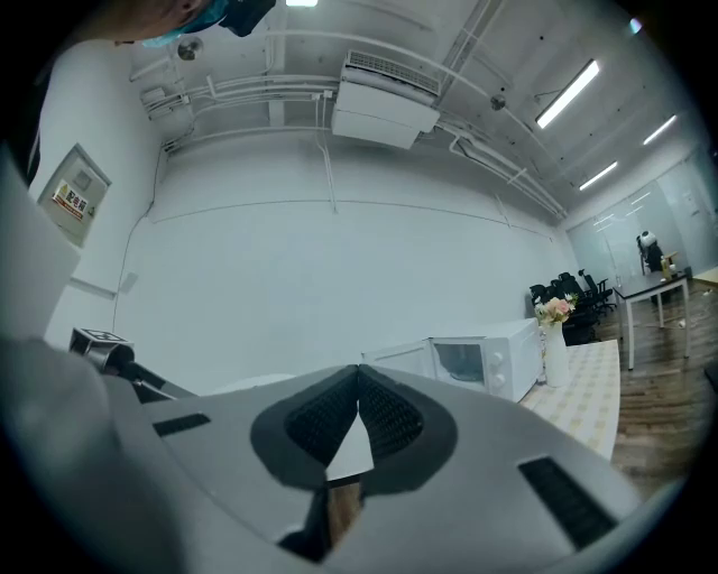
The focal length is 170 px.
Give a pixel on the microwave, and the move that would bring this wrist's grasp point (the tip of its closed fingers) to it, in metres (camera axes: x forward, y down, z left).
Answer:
(481, 357), offset (0.407, 0.218, -0.456)

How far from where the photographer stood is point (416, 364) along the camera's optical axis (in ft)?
2.474

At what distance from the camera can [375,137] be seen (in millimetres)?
1355

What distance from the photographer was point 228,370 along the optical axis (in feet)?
2.608

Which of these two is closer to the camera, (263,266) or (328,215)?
(263,266)

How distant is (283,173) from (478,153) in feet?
7.182

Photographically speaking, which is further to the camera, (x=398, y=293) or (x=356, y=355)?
(x=398, y=293)

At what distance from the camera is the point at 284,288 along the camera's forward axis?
3.321 feet

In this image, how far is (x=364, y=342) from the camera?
105.2cm

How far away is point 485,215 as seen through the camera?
1844mm

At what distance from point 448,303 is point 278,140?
7.390 feet

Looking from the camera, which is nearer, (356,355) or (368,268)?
(356,355)

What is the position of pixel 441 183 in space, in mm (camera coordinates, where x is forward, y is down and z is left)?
(1748, -1205, -985)

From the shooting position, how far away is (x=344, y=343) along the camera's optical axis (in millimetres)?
1020

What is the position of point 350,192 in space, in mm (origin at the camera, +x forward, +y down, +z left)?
(1345, -780, 76)

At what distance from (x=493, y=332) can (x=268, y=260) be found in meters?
1.253

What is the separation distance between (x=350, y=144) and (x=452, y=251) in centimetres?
157.2

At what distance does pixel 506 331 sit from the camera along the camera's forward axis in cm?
47.9
